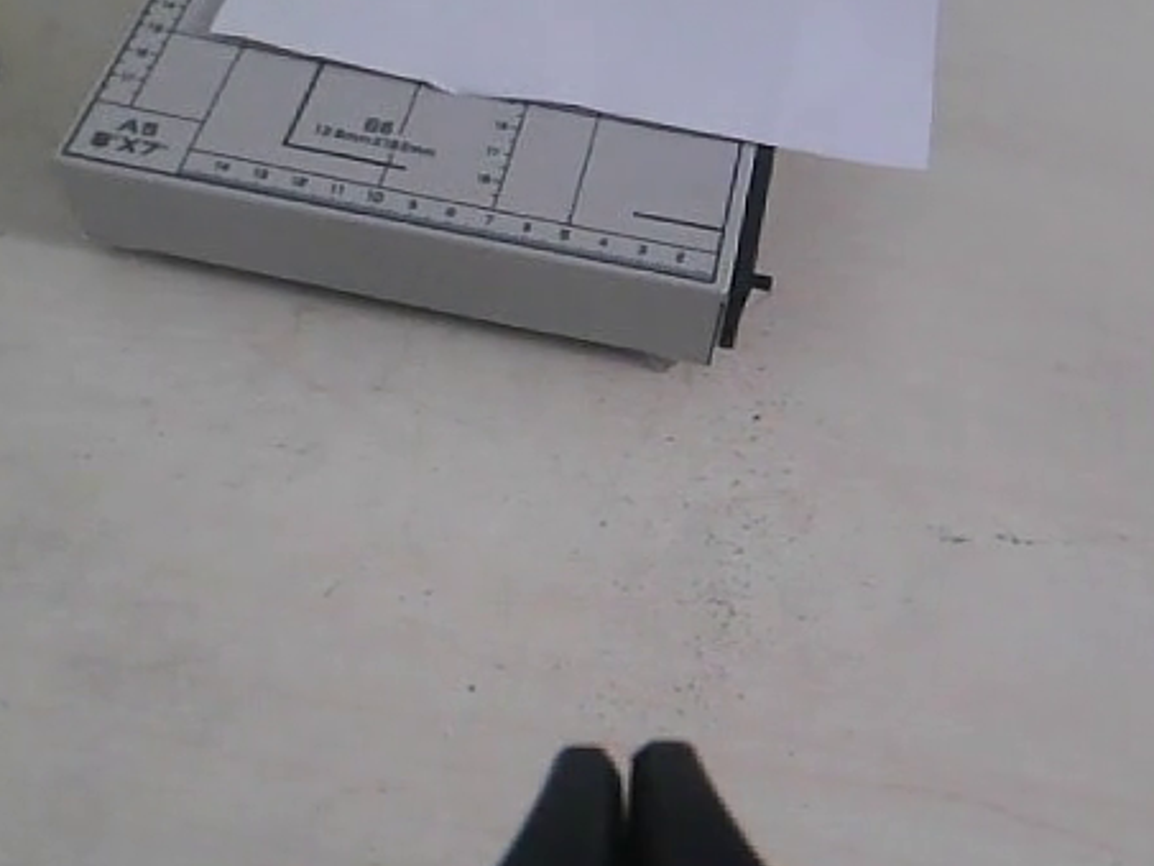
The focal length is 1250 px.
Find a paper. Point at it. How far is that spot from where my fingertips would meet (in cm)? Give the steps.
Where the fingertips would meet: at (626, 831), depth ≈ 12.0 cm
Paper: at (785, 42), depth ≈ 36.6 cm
Forward = object depth - fingertip depth = 36.6 - 12.0 = 24.6 cm
Right of the fingertips ≈ 4.5 cm
Down from the fingertips ≈ -16.3 cm
Total distance = sqrt(forward^2 + right^2 + down^2) = sqrt(24.6^2 + 4.5^2 + (-16.3)^2) = 29.9 cm
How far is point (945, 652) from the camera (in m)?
0.315
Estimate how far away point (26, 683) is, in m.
0.295
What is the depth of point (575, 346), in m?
0.356
